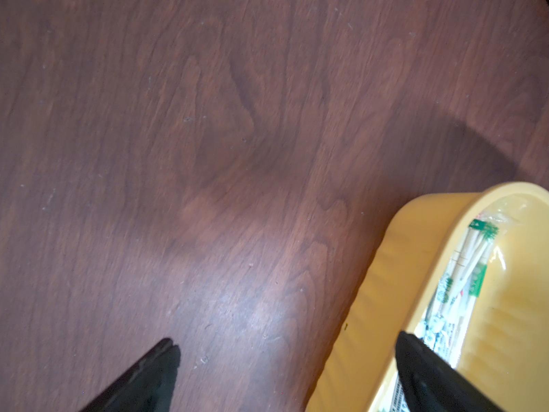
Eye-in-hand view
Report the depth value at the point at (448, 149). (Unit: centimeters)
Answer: 17.5 centimeters
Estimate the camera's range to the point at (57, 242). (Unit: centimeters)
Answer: 13.9 centimeters
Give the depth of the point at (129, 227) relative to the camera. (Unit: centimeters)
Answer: 14.4 centimeters
